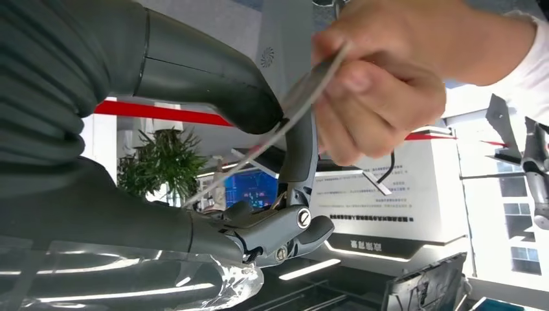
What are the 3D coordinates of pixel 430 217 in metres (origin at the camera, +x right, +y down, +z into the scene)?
(2.197, 0.820, 3.890)

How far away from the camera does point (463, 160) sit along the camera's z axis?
4.284 metres

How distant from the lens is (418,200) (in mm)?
4042

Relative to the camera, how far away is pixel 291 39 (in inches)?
45.53

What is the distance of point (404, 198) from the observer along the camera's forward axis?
13.790ft

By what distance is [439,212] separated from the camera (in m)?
3.787

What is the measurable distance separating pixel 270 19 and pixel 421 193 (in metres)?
3.714

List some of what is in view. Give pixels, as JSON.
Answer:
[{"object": "ID card", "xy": [294, 97]}]

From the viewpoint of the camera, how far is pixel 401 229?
13.741 feet

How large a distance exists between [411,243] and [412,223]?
0.300 metres

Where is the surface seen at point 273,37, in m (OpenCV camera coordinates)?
(-0.001, -0.510, 1.172)

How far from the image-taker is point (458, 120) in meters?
4.562

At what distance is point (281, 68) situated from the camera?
1.128 metres
